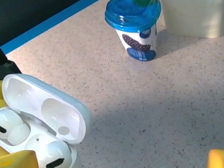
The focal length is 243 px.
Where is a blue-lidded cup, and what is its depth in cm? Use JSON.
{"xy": [134, 24], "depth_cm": 38.7}
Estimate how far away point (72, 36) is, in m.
0.578
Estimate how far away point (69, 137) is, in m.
0.122
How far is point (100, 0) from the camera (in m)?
0.657
